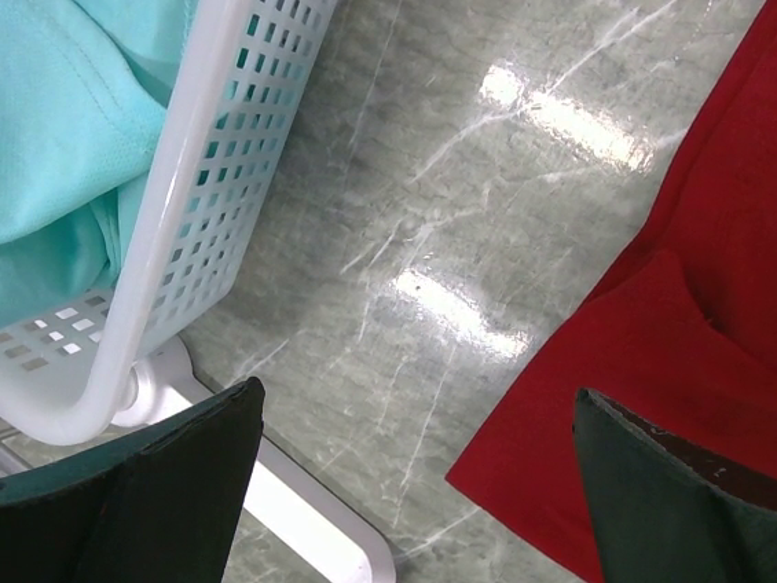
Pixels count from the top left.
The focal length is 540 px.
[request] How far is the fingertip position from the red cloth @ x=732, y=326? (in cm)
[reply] 13.7 centimeters
